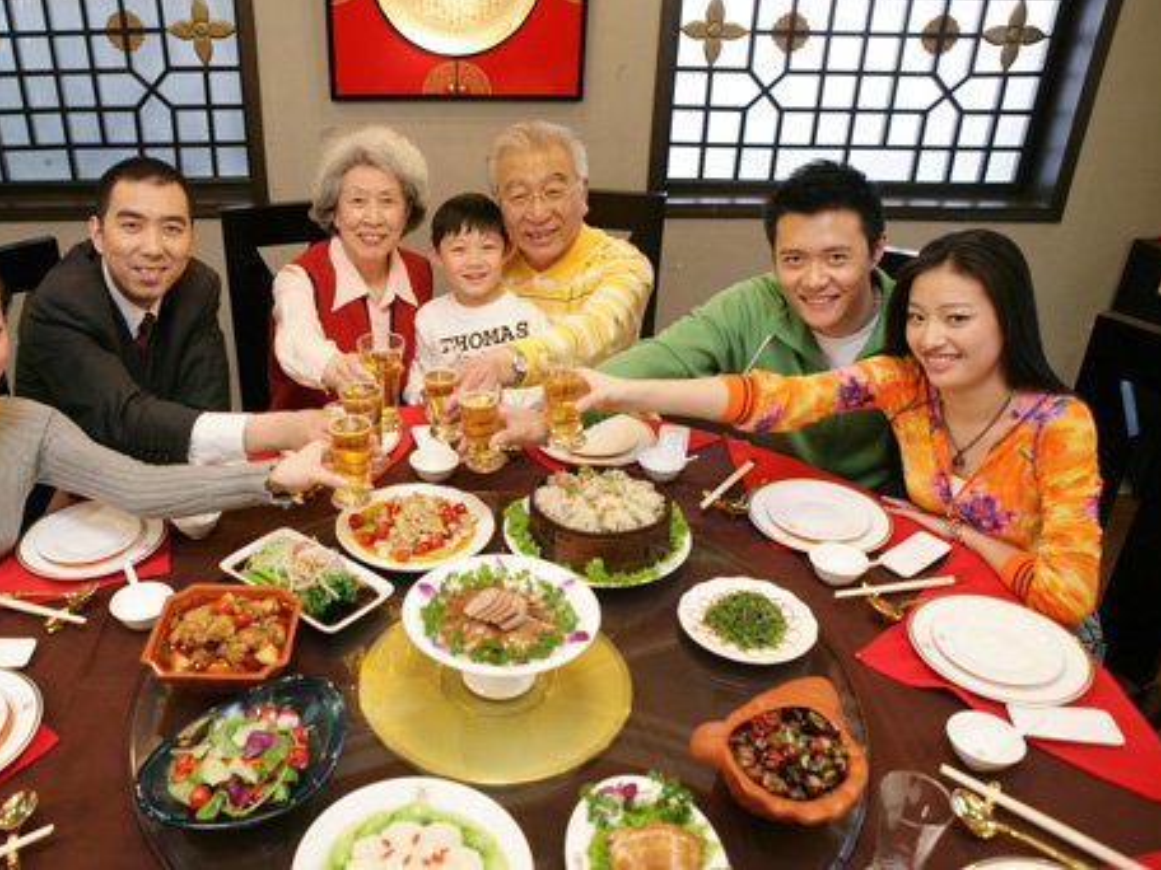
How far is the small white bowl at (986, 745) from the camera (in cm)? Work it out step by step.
Endpoints: (947, 741), (1026, 741)
Actual size ≈ 11.9 cm
Apparent size = 1026 − 947 = 79 px
Focal length ≈ 840 px
Distance = focal length × actual size / apparent size = 840 × 11.9 / 79 = 126.5 cm
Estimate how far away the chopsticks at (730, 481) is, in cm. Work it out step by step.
Endpoints: (699, 508), (755, 463)
Actual size ≈ 16.6 cm
Apparent size = √((755 − 699)² + (508 − 463)²) = 72 px
Distance = focal length × actual size / apparent size = 840 × 16.6 / 72 = 193.7 cm
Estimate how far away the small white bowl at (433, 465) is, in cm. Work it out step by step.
Endpoints: (408, 462), (459, 462)
Actual size ≈ 12.6 cm
Apparent size = 459 − 408 = 51 px
Distance = focal length × actual size / apparent size = 840 × 12.6 / 51 = 207.5 cm
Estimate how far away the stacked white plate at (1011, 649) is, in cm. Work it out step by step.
Endpoints: (907, 620), (1092, 681)
Actual size ≈ 33.6 cm
Apparent size = √((1092 − 907)² + (681 − 620)²) = 195 px
Distance = focal length × actual size / apparent size = 840 × 33.6 / 195 = 144.7 cm
